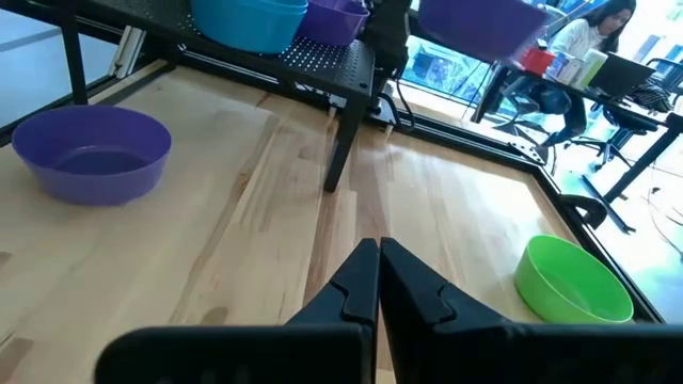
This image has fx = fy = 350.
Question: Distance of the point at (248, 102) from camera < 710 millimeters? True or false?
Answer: true

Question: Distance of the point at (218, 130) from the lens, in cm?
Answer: approx. 46.4 centimeters

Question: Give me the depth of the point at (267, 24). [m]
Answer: approx. 0.326 meters

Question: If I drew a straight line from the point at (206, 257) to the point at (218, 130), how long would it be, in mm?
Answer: approx. 218 millimeters

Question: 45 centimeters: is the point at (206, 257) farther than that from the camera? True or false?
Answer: false

